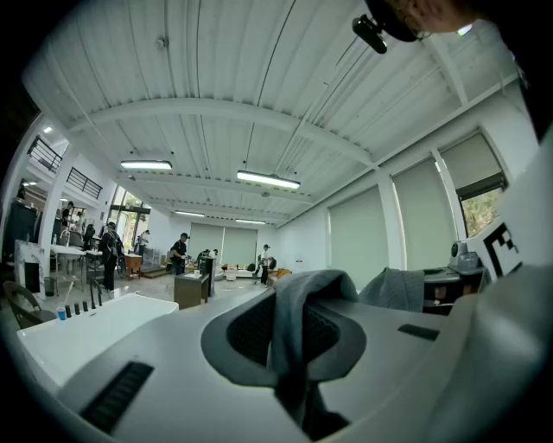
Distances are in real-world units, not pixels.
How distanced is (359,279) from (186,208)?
5.554 m

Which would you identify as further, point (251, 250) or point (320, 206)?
point (251, 250)

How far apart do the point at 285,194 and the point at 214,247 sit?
11.681ft

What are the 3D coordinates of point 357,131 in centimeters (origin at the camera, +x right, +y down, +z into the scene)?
(112.4, -130.9, 148.8)

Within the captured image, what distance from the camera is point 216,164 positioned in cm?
237.6

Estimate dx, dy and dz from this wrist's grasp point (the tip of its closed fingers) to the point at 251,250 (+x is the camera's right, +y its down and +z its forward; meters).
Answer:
(-1.160, 1.118, 5.164)

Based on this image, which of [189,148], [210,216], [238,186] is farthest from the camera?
[210,216]

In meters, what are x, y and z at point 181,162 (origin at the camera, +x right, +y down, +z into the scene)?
(-1.984, -1.229, 2.181)

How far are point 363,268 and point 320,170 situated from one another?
2.128 m

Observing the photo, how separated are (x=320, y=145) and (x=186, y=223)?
541.4 cm

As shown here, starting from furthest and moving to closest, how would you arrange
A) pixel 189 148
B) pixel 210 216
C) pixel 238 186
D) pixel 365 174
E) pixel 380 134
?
pixel 210 216
pixel 238 186
pixel 365 174
pixel 189 148
pixel 380 134

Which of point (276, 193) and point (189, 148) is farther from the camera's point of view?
point (276, 193)

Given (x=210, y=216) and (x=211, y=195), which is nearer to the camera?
(x=211, y=195)

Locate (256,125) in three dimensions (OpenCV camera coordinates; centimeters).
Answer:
(-31.4, -133.5, 156.0)

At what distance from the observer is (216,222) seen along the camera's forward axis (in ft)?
16.484

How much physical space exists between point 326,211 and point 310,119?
7.837 ft

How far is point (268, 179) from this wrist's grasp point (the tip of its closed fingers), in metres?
2.322

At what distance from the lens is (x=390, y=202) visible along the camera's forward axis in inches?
67.40

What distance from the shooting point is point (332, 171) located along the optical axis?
8.128 feet

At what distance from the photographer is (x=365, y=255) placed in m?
2.248

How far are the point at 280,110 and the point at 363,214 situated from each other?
7.811ft

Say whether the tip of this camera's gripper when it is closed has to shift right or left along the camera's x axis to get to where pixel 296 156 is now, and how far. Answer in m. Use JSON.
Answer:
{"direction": "right", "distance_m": 0.306}

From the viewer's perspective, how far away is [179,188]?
321.9 centimetres

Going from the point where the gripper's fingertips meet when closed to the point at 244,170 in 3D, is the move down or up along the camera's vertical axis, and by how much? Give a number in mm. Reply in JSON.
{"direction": "up", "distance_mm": 1139}

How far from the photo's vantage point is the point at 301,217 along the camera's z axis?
4554mm

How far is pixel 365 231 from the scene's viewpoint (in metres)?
2.343

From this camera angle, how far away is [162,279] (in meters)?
3.629
